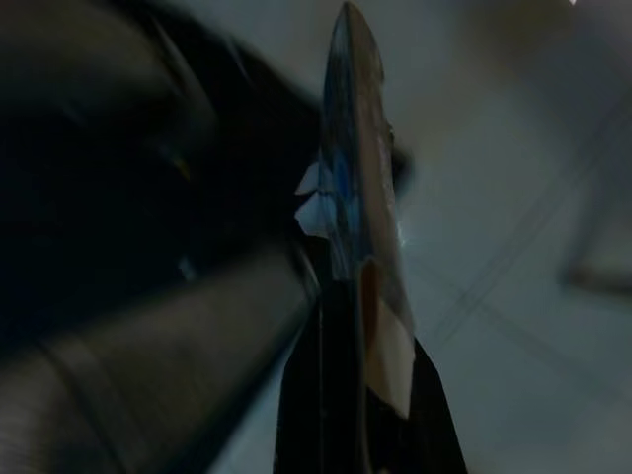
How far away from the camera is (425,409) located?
0.217 ft

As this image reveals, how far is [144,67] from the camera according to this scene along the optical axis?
31.0 centimetres

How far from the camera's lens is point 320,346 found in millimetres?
75

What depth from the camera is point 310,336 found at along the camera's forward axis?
0.078 m

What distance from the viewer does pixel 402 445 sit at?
6.3cm

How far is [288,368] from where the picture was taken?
7.4 cm
